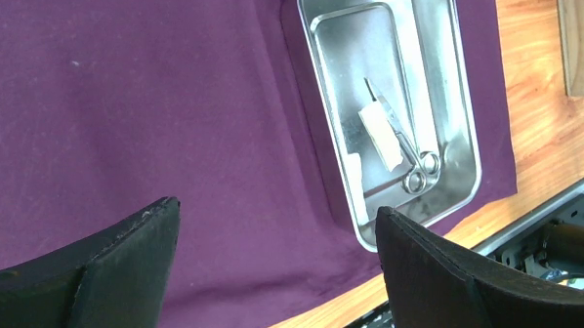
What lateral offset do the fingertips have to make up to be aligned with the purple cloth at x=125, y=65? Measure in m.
That's 0.110 m to the left.
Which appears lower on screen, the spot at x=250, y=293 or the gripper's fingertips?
The spot at x=250, y=293 is lower in the photo.
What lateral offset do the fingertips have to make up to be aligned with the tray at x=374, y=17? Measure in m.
That's 0.086 m to the right.
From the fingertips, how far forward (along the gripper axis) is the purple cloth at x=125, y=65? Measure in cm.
Around 14.0 cm forward.
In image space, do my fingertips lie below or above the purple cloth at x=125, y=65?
In the picture, the fingertips are below the purple cloth at x=125, y=65.
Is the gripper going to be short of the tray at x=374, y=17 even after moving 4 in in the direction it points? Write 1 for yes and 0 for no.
1
